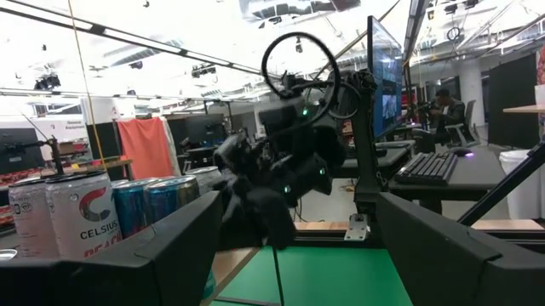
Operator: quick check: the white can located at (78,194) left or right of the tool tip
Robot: The answer is left.
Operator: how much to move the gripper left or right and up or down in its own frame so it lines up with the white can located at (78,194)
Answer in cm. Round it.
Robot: The gripper should go 20 cm to the left and 7 cm down.
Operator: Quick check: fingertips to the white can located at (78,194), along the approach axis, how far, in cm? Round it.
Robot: 14 cm from the fingertips.
